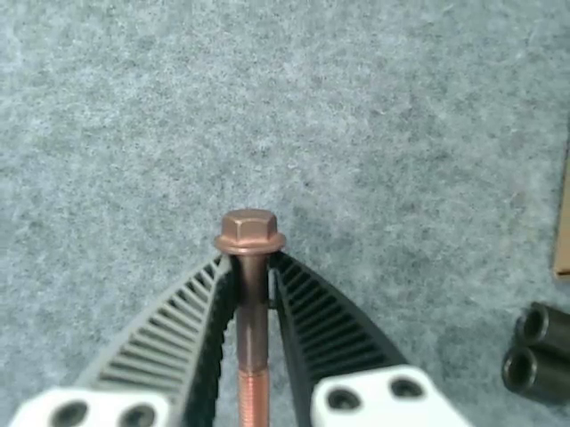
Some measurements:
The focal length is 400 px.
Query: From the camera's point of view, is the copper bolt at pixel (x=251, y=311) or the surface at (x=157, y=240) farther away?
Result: The surface at (x=157, y=240).
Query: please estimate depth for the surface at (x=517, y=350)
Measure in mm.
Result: 147 mm.
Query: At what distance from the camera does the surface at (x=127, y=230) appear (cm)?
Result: 16.2 cm.
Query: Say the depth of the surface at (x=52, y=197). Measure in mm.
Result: 167 mm.
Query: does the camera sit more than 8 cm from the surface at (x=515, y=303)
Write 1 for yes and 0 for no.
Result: 1
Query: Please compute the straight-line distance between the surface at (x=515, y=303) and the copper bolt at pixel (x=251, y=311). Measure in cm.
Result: 10.4 cm.
